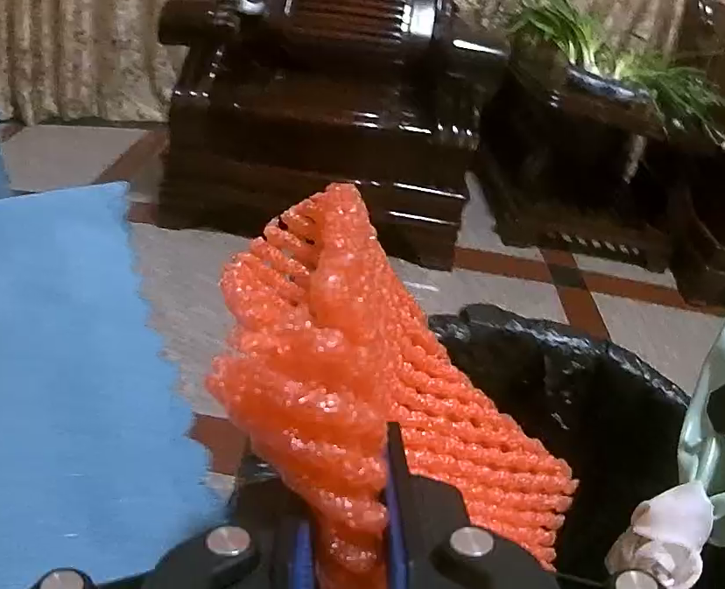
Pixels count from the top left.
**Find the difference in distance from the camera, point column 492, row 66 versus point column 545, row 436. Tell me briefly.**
Approximately 74 centimeters.

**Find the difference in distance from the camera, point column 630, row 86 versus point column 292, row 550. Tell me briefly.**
Approximately 131 centimeters.

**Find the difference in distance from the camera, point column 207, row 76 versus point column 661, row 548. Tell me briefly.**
Approximately 111 centimeters.

